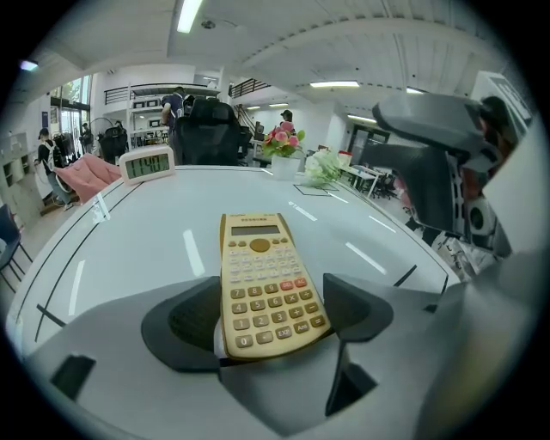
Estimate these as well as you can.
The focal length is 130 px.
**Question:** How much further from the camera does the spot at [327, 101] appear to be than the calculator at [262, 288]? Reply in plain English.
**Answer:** From the camera, the spot at [327, 101] is more distant than the calculator at [262, 288] by 338.6 centimetres.

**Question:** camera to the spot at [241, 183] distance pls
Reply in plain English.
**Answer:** The image puts the spot at [241, 183] at a depth of 30.4 centimetres.

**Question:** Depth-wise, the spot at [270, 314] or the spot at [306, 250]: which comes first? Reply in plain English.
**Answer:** Comparing the spot at [270, 314] with the spot at [306, 250], the nearer to the camera is the spot at [270, 314].

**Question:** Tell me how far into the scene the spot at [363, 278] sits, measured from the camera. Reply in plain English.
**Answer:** Relative to the camera, the spot at [363, 278] sits at a depth of 12.7 centimetres.

